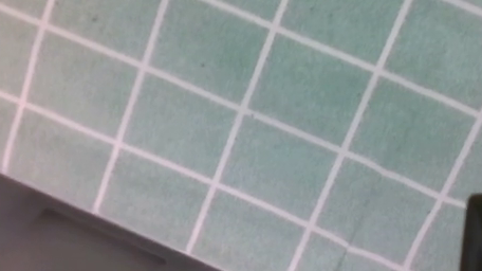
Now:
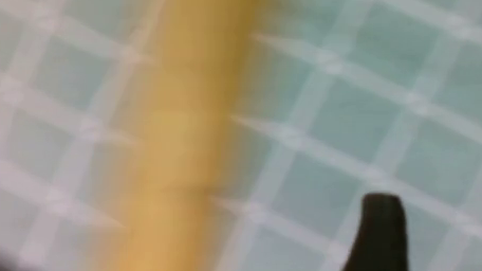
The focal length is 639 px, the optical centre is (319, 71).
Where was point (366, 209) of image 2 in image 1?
on the gripper
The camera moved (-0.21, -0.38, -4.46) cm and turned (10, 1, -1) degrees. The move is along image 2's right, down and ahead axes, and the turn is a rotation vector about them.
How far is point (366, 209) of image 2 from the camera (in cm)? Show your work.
Same point in image 1: it moves with the camera, so can't triangulate
Estimated depth: about 10.8 cm
